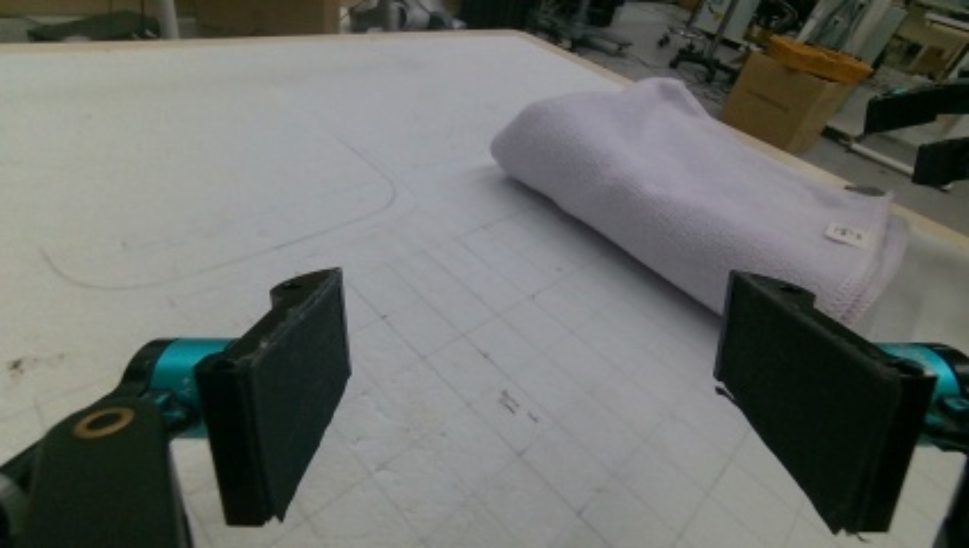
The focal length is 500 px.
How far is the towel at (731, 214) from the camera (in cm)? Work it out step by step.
Physical size ≈ 18.2 cm
Opposite edges: (528, 108), (880, 293)
Size in the image = √((880 - 528)² + (293 - 108)²) = 398 px
Distance = focal length · physical size / size in the image = 500 · 18.2 / 398 = 22.9 cm
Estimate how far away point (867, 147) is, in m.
2.765
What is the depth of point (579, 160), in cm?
24.5
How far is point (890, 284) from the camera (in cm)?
29.4
